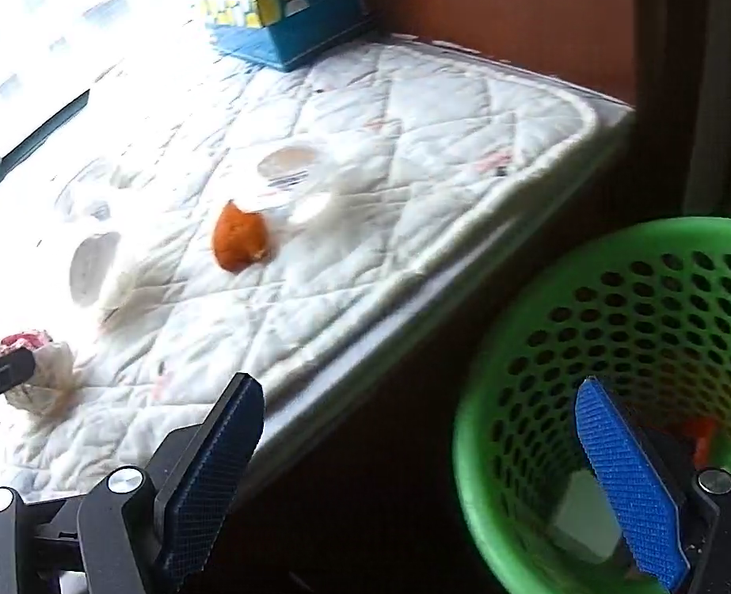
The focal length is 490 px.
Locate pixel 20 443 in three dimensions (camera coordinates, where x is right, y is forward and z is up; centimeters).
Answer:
(-23.9, 26.4, -10.5)

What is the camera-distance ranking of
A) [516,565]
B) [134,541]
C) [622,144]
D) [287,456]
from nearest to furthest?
[134,541] → [516,565] → [287,456] → [622,144]

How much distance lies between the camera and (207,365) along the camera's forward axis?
0.819ft

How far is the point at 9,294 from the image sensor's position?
0.39 meters

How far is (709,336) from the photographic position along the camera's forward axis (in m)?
0.31

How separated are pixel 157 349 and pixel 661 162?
0.38 m

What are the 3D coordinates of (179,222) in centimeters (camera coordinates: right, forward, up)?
(-14.1, 34.7, 5.3)

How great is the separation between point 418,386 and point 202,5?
1.652ft

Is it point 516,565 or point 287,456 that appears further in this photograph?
point 287,456

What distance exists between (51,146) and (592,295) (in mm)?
751

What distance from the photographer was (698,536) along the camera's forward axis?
0.194 ft

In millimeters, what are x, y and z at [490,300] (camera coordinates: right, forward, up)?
(73, 279, -3)

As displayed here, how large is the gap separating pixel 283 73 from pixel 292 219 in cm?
23.8

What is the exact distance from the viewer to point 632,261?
0.963 ft

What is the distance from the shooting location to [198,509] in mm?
82

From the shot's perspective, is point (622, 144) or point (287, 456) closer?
point (287, 456)

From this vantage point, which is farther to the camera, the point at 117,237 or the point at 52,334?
the point at 52,334

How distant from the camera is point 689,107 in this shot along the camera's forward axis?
290 millimetres

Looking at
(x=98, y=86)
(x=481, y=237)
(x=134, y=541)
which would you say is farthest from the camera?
(x=98, y=86)

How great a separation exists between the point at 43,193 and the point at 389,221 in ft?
1.63

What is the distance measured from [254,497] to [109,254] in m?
0.17

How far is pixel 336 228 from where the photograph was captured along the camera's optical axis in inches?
11.01

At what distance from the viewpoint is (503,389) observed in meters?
0.28
